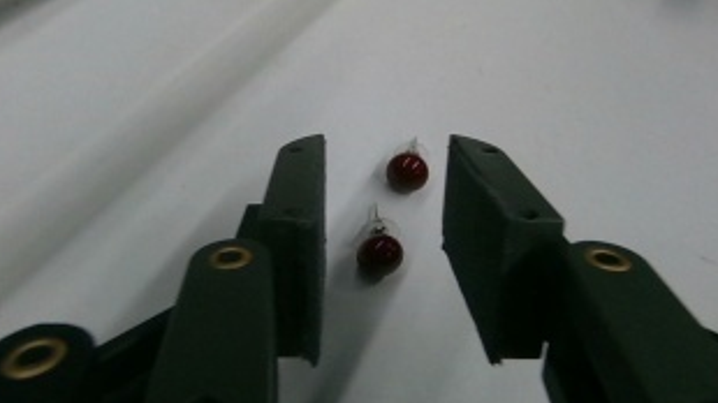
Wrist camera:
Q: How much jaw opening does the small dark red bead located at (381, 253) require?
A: About 0.4 inches
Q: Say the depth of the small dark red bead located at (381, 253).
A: About 4.9 inches
